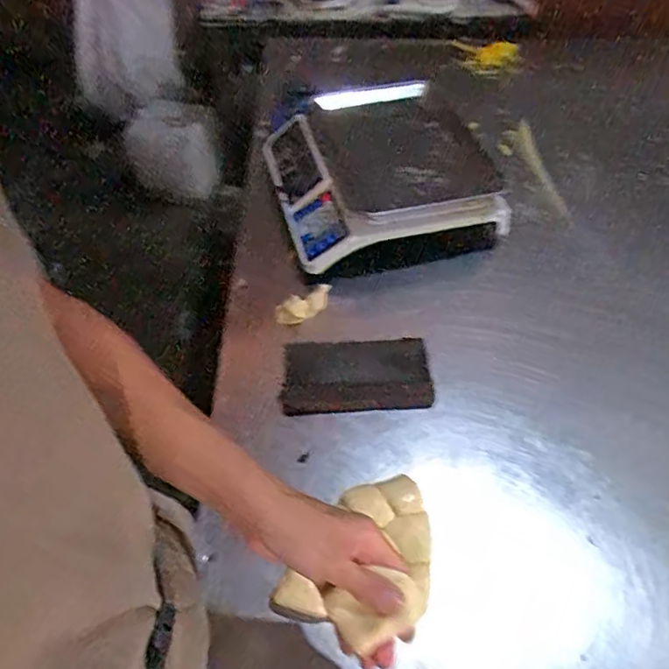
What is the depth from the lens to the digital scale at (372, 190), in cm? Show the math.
Edges: (282, 217), (500, 170)
Physical size across the view ~ 36.6 cm
Size in the image = sqrt((500 - 282)**2 + (217 - 170)**2) = 223 px
Focal length ~ 560 px
Distance = focal length * physical size / size in the image = 560 * 36.6 / 223 = 91.9 cm
